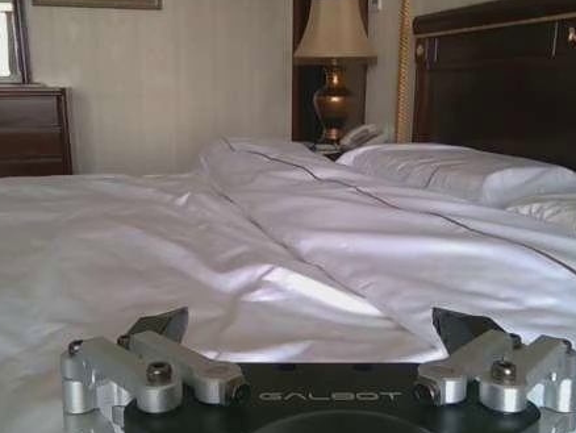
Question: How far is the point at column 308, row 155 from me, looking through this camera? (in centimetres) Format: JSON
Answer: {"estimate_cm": 143.1}

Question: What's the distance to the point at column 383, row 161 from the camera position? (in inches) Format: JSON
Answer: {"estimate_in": 70.6}

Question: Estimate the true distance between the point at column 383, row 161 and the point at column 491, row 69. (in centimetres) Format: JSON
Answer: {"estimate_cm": 49.7}

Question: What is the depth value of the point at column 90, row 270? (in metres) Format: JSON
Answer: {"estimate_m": 0.833}

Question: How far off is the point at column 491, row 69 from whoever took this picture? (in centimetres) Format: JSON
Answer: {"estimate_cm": 177.9}

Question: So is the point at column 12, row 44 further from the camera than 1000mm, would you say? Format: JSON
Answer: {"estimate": true}

